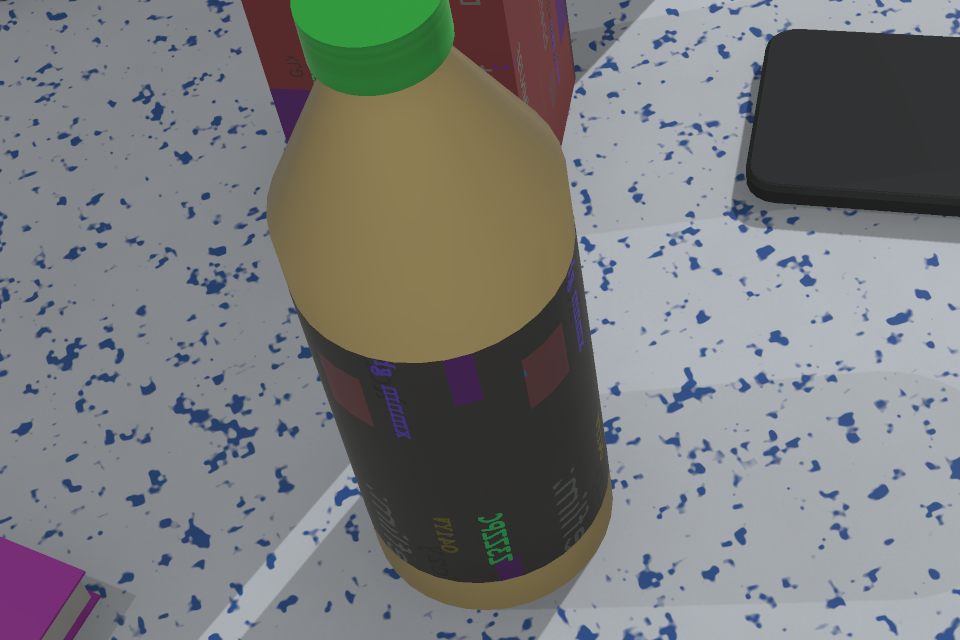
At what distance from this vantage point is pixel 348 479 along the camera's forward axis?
500 mm

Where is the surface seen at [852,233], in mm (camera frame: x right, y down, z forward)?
(111, -26, 529)

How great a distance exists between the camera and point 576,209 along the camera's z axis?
54.9cm

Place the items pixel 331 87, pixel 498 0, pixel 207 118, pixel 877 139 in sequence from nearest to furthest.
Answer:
pixel 331 87 < pixel 498 0 < pixel 877 139 < pixel 207 118

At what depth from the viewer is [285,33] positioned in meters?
0.490

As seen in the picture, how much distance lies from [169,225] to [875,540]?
9.59 inches

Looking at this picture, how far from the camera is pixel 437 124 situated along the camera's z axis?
0.351 meters

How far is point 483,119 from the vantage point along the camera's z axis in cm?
35.9

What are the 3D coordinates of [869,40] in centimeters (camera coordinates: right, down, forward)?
(12.4, -8.9, 56.4)

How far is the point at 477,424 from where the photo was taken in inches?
15.77

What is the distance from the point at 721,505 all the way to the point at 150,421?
16.9 cm

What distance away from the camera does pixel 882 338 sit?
1.656 feet

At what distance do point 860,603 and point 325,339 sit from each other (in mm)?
163

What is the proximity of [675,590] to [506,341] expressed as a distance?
0.380ft

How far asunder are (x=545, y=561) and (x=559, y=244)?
0.110 m

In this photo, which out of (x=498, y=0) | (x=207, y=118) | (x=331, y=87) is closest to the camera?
(x=331, y=87)

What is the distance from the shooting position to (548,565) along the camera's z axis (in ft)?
1.506

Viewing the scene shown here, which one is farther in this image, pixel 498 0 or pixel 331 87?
pixel 498 0

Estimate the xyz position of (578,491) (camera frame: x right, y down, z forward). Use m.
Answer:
(0.025, 0.043, 0.446)

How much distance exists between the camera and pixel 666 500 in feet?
1.582

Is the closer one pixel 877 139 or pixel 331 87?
pixel 331 87

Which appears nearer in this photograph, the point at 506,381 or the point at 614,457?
the point at 506,381

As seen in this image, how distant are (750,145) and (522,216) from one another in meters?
0.196
